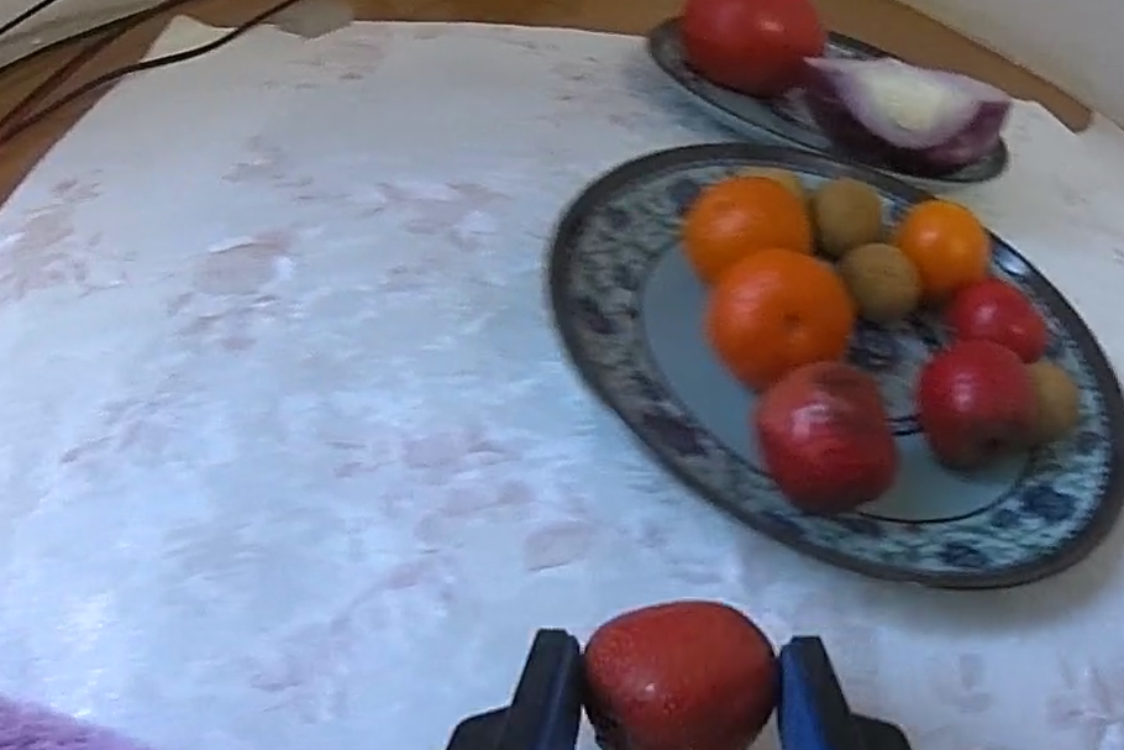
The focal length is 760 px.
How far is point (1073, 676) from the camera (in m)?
0.160
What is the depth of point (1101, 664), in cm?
16.4
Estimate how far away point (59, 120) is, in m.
0.232
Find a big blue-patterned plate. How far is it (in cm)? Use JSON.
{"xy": [1008, 523], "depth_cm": 17.7}
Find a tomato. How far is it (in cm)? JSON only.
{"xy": [754, 26], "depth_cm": 28.5}
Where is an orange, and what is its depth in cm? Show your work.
Location: (781, 310)
Edges: (709, 341), (844, 286)
Size in pixels = √((844 − 709)² + (341 − 286)²) = 146 px
Actual size ≈ 3.6 cm
Distance from the camera = focal length × actual size ÷ size in pixels = 760 × 3.6 ÷ 146 = 18.7 cm
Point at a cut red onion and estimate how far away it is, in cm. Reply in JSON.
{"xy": [925, 121], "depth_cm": 24.7}
